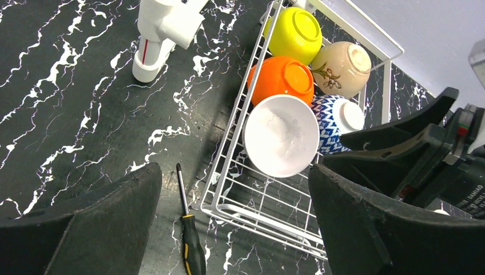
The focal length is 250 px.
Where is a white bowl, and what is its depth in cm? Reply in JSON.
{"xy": [282, 132], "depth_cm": 35.2}
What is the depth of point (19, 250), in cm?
5.3
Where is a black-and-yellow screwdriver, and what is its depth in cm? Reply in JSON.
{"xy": [194, 256], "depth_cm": 31.4}
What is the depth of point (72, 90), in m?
0.321
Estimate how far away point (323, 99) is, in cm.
41.7
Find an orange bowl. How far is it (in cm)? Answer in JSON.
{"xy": [285, 78], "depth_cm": 35.6}
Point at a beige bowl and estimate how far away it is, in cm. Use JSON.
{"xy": [341, 63], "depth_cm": 43.1}
